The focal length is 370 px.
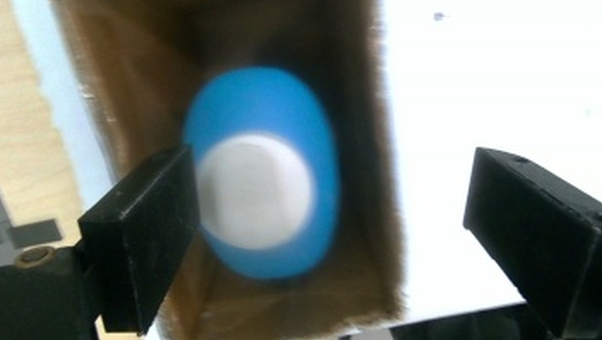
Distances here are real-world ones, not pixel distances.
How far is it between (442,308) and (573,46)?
0.786ft

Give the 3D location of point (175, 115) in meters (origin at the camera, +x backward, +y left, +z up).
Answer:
(-0.190, 0.065, 0.029)

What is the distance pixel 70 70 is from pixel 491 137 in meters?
0.327

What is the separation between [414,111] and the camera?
288 millimetres

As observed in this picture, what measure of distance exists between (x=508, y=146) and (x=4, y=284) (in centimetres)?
32.3

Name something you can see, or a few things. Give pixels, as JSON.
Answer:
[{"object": "white cap", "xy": [253, 190]}]

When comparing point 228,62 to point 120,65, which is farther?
point 228,62

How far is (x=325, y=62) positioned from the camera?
27.3 cm

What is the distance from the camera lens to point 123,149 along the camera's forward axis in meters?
0.130

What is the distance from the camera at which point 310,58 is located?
0.272m

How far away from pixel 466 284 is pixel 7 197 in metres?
0.398

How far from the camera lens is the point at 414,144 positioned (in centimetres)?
29.5

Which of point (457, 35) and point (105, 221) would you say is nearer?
point (105, 221)

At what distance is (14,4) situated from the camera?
0.257m

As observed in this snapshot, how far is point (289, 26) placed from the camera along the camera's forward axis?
266 millimetres

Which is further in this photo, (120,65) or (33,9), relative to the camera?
(33,9)

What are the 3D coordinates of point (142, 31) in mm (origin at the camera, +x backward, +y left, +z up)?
(-163, 72, 63)

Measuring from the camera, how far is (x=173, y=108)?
0.190 metres
